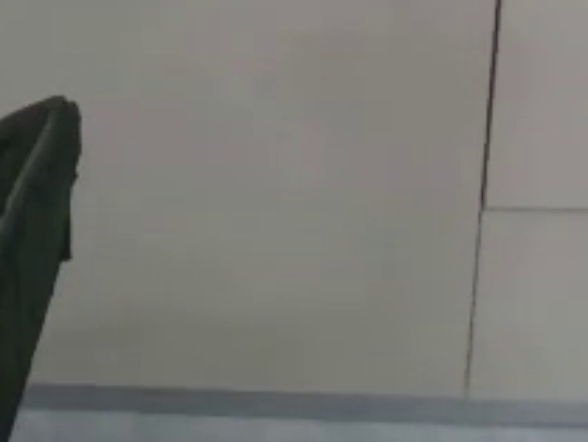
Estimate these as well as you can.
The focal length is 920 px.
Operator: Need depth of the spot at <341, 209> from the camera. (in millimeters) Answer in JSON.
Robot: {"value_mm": 594}
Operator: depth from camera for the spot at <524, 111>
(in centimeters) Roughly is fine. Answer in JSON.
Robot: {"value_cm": 52}
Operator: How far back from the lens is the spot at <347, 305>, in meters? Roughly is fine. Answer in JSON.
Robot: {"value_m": 0.66}
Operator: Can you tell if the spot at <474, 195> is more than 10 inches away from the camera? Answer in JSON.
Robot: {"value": true}
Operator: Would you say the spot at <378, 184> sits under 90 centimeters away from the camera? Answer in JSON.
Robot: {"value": true}
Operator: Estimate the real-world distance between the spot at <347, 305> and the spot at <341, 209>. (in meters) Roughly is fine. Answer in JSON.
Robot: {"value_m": 0.09}
